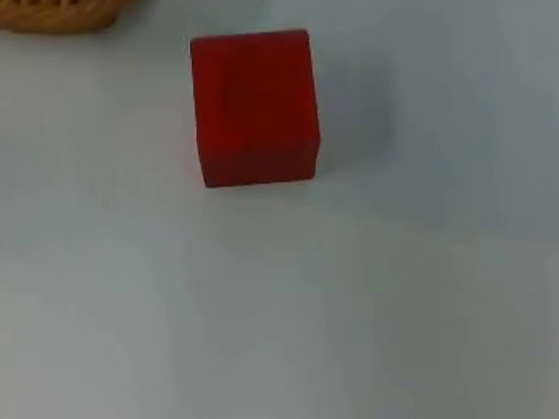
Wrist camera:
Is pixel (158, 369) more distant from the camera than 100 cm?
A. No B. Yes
A
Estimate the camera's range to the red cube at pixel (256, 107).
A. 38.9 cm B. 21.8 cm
A
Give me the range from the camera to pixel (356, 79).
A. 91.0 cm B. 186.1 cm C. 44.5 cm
C
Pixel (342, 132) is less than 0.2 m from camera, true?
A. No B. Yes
A
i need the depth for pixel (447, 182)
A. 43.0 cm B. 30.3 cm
A
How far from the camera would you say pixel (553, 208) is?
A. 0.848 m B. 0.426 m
B
